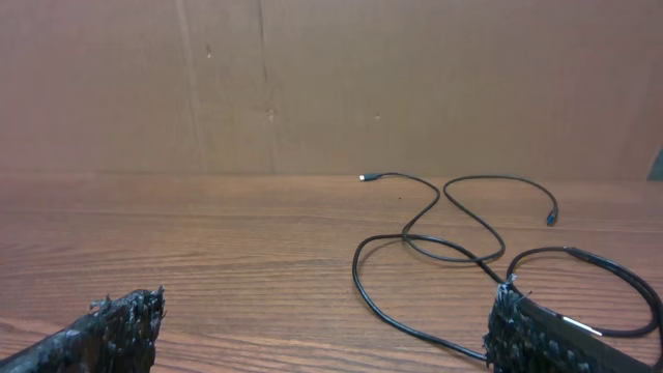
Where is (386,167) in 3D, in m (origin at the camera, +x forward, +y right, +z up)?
(0.627, 0.109, 0.033)

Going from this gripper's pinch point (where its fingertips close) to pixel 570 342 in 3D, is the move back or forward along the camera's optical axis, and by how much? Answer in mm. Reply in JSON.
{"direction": "back", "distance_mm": 28}

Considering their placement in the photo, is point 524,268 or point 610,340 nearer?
point 610,340

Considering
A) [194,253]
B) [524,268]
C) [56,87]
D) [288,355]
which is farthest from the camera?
[56,87]

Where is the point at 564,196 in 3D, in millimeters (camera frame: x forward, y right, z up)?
(537, 380, -18)

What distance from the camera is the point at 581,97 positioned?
0.539m

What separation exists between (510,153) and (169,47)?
626mm

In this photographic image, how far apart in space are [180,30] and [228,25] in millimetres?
86

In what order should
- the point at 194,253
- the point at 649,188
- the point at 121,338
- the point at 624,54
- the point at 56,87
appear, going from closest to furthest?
the point at 121,338 → the point at 194,253 → the point at 624,54 → the point at 649,188 → the point at 56,87

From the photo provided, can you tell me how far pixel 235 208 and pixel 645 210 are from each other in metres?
0.616

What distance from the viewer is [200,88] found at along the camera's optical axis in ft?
1.986

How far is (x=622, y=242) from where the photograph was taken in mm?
421

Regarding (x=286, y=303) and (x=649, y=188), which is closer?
(x=286, y=303)

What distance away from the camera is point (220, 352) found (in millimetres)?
296

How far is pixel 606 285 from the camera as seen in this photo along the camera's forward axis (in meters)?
0.354

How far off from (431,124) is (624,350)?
39.5cm

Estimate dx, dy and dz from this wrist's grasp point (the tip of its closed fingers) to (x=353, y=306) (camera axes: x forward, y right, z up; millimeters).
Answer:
(247, 26, -88)

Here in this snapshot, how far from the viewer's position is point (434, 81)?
0.556 meters

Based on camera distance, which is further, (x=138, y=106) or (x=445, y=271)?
(x=138, y=106)

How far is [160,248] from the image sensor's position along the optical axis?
1.457 ft

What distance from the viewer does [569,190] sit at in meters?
0.555

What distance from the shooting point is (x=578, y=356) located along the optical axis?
0.064 m

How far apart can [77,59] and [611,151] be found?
960 millimetres

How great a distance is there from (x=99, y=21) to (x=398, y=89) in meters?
0.528

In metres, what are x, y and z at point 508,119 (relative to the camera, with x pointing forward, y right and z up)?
(0.567, 0.305, 0.111)

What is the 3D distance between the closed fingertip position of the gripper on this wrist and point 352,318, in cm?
25.1

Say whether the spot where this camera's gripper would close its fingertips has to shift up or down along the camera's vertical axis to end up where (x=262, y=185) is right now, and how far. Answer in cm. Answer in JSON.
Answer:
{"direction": "up", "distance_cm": 3.3}
